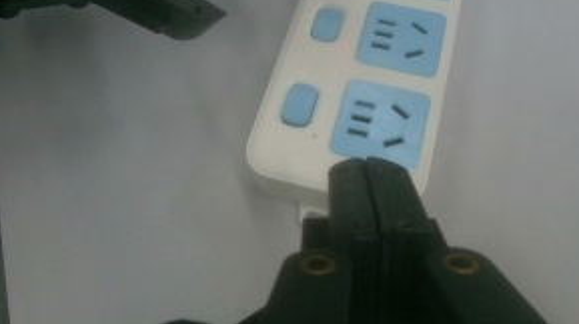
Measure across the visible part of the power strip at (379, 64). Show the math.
Actual size: about 6.8 cm
Opposite edges: (285, 47), (445, 76)
Size in the image = sqrt((445 - 285)^2 + (76 - 47)^2) = 163 px
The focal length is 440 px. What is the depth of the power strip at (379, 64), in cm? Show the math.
Depth = focal length * actual size / size in the image = 440 * 6.8 / 163 = 18.4 cm
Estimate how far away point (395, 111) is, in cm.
17.2
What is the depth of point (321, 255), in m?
0.075
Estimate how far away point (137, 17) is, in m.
0.158
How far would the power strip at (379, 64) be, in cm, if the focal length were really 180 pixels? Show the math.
Depth = focal length * actual size / size in the image = 180 * 6.8 / 163 = 7.5 cm
